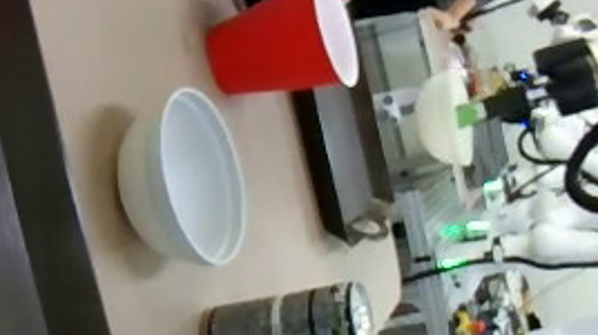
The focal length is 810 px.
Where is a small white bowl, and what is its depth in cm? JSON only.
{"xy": [157, 150], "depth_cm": 45.4}
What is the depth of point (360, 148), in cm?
93.0
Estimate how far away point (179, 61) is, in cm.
59.7
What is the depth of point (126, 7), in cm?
54.1
